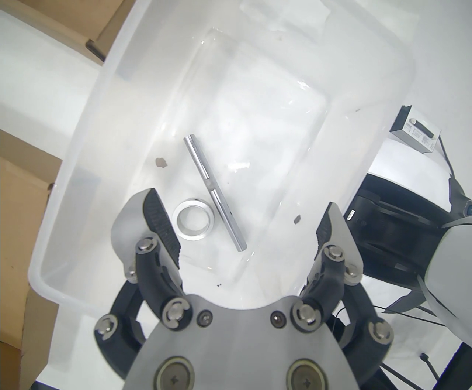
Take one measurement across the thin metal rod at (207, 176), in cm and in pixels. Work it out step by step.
Physical size ≈ 15.7 cm
Edges: (188, 135), (242, 250)
Size in pixels = sqrt((242 - 188)^2 + (250 - 135)^2) = 127 px
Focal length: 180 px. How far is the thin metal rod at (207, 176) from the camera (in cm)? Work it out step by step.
Distance = focal length * physical size / size in pixels = 180 * 15.7 / 127 = 22.3 cm
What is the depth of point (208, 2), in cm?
18.4
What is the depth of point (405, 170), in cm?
60.0
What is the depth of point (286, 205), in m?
0.227
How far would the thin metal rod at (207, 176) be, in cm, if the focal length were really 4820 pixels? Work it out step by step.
Distance = focal length * physical size / size in pixels = 4820 * 15.7 / 127 = 595.9 cm
